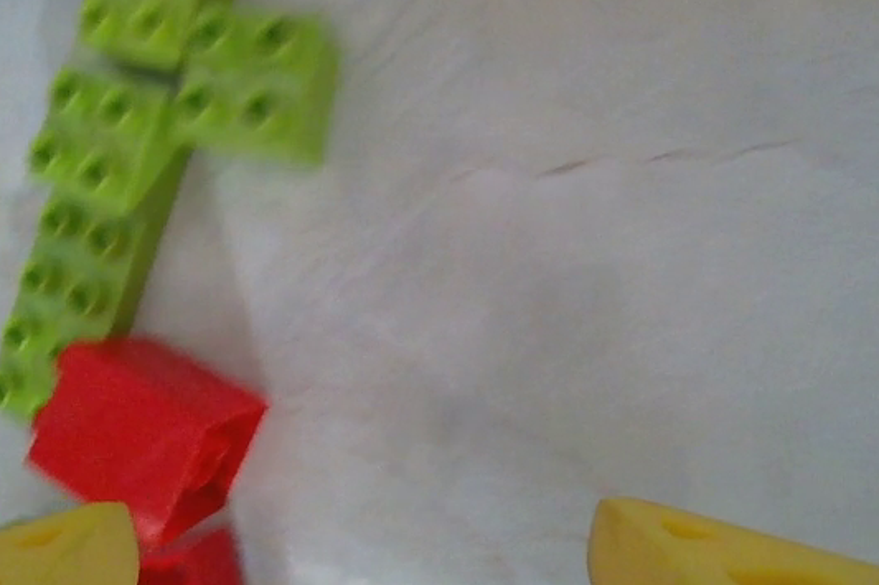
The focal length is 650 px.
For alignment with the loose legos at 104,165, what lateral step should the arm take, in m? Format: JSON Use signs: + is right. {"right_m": -0.060}
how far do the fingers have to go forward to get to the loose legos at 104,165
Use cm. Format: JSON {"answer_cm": 8.3}
